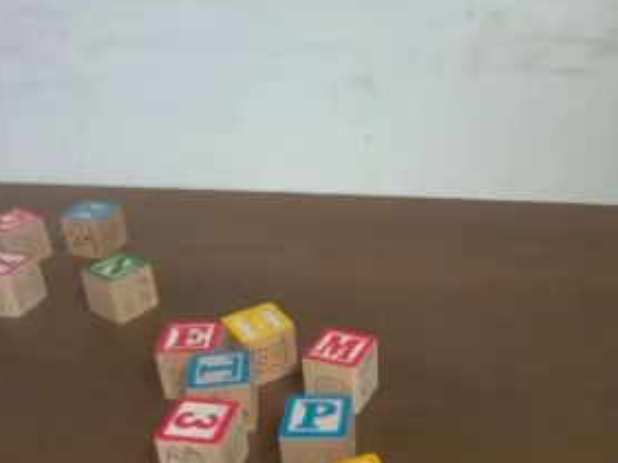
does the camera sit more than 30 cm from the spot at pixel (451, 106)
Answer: yes
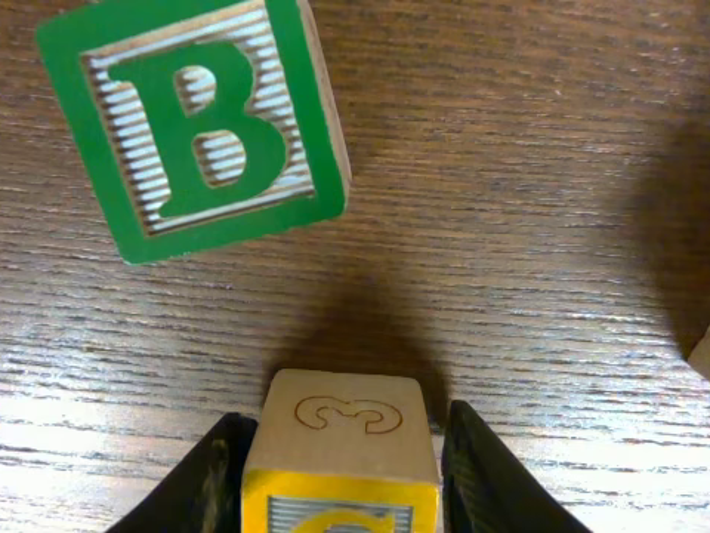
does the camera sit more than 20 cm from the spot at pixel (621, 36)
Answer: no
